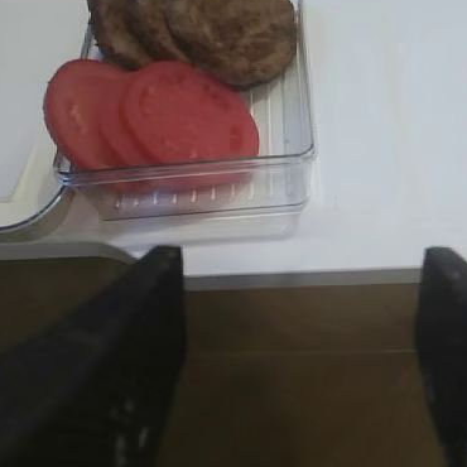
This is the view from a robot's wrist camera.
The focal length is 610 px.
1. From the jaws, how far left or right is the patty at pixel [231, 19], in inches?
1.7 in left
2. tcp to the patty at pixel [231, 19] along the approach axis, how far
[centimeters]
29.2 cm
